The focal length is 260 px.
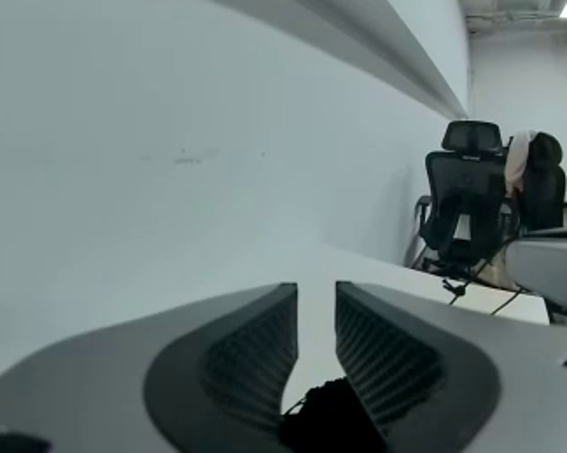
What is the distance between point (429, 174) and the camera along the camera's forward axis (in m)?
1.397

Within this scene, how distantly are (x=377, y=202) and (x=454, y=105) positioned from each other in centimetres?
223.3

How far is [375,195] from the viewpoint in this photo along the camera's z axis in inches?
42.21

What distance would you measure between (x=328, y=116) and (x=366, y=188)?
1.293 ft

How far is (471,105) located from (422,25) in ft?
14.009

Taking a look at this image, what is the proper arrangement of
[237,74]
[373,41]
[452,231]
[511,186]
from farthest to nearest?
1. [452,231]
2. [511,186]
3. [373,41]
4. [237,74]

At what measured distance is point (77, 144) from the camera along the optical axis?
0.942 feet

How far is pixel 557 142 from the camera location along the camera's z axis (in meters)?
0.809

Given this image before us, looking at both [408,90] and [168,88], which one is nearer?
[168,88]

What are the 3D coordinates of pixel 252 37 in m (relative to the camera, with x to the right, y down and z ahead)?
(-0.068, -0.356, 0.422)

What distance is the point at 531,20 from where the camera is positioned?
7.320 feet

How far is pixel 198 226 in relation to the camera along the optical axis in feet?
1.539

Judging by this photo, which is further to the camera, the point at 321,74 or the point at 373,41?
the point at 373,41

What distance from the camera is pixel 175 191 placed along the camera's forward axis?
0.416m

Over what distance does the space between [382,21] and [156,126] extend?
29.51 inches

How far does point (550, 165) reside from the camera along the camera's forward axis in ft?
2.761

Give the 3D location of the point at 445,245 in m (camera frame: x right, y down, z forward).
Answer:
(0.943, 0.151, 1.423)

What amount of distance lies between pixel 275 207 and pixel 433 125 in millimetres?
1866

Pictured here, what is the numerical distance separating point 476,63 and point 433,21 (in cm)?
410.7

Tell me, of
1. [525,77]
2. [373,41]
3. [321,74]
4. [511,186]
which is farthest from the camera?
[525,77]

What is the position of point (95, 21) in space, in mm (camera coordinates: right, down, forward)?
(-253, -242, 238)

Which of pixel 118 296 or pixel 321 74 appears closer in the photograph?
pixel 118 296

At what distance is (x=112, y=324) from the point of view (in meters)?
0.391
